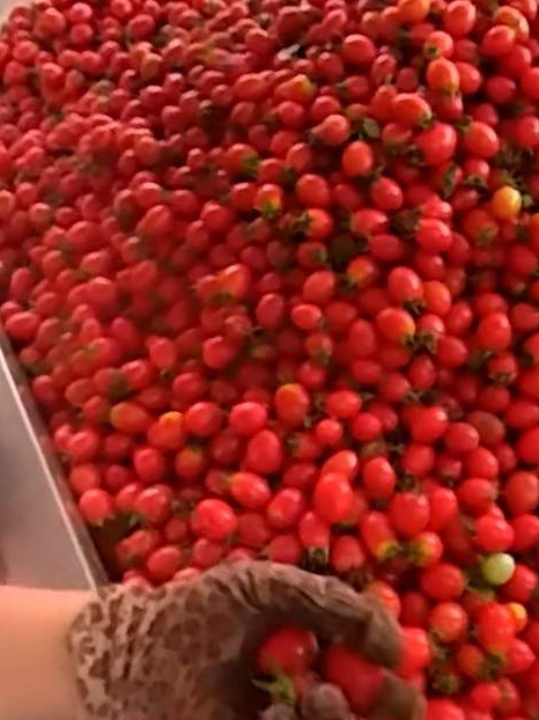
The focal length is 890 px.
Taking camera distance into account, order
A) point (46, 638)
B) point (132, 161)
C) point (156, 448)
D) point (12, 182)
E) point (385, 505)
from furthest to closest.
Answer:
1. point (12, 182)
2. point (132, 161)
3. point (156, 448)
4. point (385, 505)
5. point (46, 638)

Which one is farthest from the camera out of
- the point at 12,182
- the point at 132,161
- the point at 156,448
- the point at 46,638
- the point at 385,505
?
the point at 12,182

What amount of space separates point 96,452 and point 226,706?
327mm

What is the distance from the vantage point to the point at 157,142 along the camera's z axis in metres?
0.811

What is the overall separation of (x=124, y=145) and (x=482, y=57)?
33.5 cm

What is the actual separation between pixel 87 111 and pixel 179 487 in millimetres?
473

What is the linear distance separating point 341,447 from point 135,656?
0.253m

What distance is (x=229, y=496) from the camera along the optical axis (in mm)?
619

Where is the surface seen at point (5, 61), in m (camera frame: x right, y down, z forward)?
(-0.308, -0.350, 1.066)

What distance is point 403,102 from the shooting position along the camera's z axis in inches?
25.90

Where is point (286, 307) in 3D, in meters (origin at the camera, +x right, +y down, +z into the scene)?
(0.013, -0.040, 0.670)

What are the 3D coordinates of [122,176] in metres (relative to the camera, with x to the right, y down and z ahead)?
(-0.135, -0.170, 0.833)

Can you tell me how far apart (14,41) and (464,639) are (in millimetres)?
864

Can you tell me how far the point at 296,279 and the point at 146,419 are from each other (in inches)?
6.17

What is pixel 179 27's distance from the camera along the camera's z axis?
954 mm

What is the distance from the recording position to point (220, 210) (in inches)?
28.43

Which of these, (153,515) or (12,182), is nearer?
(153,515)

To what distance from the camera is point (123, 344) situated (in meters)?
0.724

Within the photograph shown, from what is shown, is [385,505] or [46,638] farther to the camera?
[385,505]

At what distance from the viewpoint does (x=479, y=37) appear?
0.694 metres

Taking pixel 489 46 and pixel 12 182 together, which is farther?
pixel 12 182

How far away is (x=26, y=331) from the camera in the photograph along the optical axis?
781 millimetres

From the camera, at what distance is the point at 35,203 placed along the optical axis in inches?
35.04
